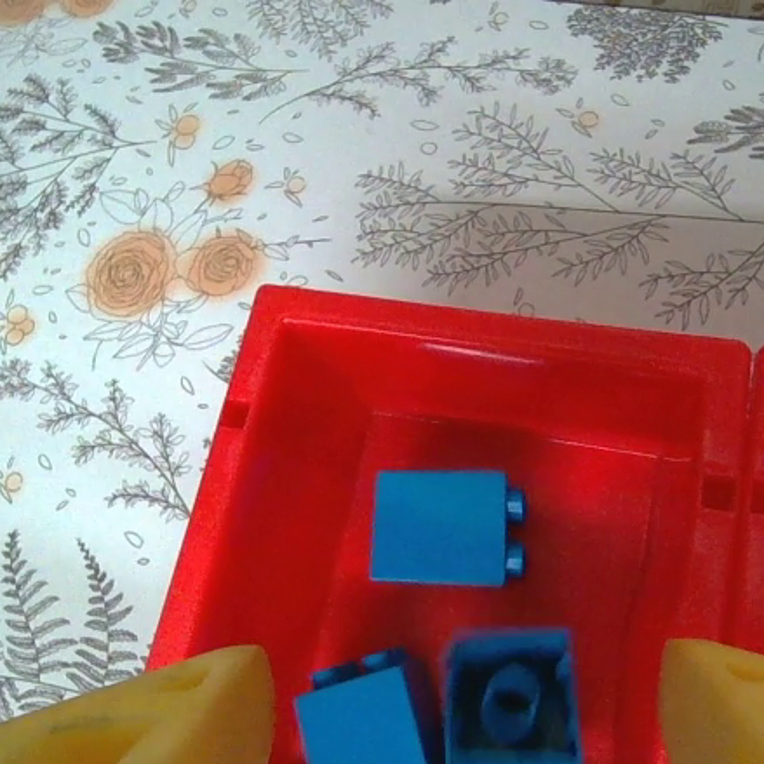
what depth is the blue brick at <369, 721> at
I need it in cm. Use a full sentence.
Answer: The blue brick at <369, 721> lies at roughly 18.2 centimetres from the camera.
depth from camera for the red tray at <616, 427>
I need it in cm. Use a full sentence.
Answer: The distance from the camera to the red tray at <616, 427> is 19.7 centimetres.
Edge to edge, how wide is the dark blue lego at <439, 531>? I need it in cm. Use a full sentence.
Answer: The physical width of the dark blue lego at <439, 531> comes out to 3.8 centimetres.
